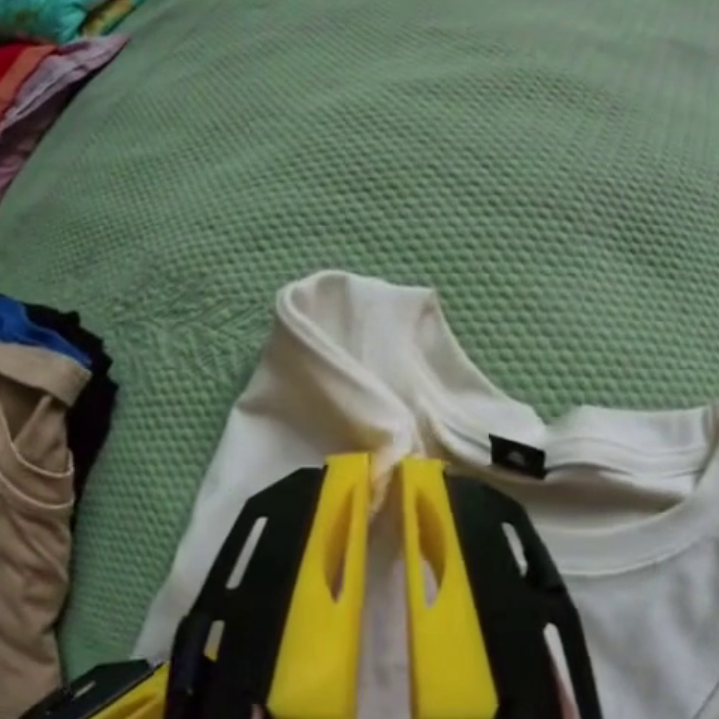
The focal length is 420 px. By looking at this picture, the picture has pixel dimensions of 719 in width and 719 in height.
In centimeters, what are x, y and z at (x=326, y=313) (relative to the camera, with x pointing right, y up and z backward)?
(-1.5, 2.2, -20.0)

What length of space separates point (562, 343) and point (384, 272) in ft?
0.314

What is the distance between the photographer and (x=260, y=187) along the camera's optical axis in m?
0.261

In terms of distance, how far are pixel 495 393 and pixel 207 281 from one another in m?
0.174

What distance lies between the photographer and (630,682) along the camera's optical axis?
0.439 ft

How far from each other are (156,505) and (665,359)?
284 mm

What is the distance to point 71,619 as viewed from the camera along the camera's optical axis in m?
0.207

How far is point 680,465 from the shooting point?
157 mm

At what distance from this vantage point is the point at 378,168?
0.802 feet

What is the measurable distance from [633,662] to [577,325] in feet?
0.565

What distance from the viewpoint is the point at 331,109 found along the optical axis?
0.892ft

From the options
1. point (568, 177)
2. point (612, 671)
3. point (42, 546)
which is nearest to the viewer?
point (612, 671)

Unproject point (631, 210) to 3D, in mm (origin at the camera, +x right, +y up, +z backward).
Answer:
(149, 95, -208)

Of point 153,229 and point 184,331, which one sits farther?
point 153,229

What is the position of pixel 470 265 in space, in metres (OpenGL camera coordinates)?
(0.055, 0.050, -0.213)

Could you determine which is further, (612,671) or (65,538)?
(65,538)

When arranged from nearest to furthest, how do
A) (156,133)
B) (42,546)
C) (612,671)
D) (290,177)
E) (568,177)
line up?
1. (612,671)
2. (42,546)
3. (568,177)
4. (290,177)
5. (156,133)

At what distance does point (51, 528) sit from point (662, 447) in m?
0.316

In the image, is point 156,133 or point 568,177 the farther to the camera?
point 156,133

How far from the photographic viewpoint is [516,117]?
0.786 feet

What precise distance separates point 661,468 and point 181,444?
9.65 inches

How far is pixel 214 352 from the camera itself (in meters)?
0.228

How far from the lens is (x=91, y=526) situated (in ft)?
0.721
